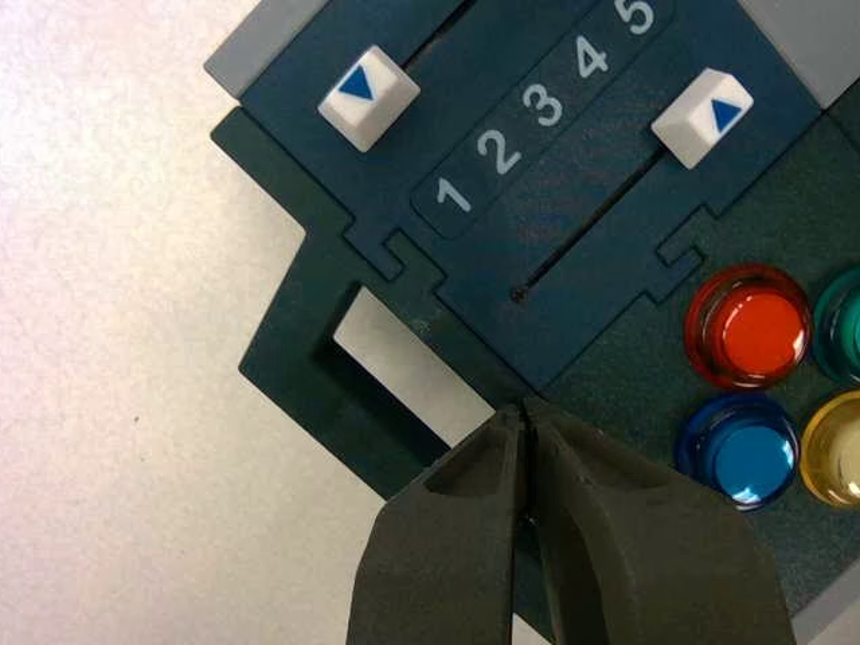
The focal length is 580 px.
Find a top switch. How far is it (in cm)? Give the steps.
Location: (372, 94)
Opposite edges: (339, 130), (398, 66)
Size in pixels = sqrt((398 - 339)^2 + (130 - 66)^2) = 87 px
True size: about 1.9 cm
Depth = focal length * true size / size in pixels = 580 * 1.9 / 87 = 12.7 cm
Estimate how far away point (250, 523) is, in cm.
24.7
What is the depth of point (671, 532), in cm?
7.6
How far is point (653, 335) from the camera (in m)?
0.151
